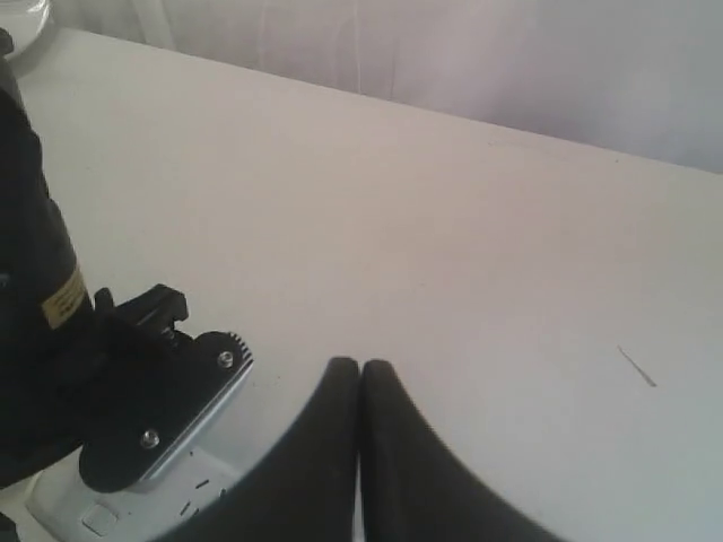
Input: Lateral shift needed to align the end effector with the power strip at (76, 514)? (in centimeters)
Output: The TCP must translate sideways to align with the power strip at (76, 514), by 15.3 centimeters to the left.
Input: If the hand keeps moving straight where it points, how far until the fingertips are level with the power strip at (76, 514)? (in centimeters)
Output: In the pointing direction, the distance still to close between the jaws and the power strip at (76, 514) is 13.6 centimeters.
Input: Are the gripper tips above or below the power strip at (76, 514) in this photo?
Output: In the photo, the gripper tips are above the power strip at (76, 514).
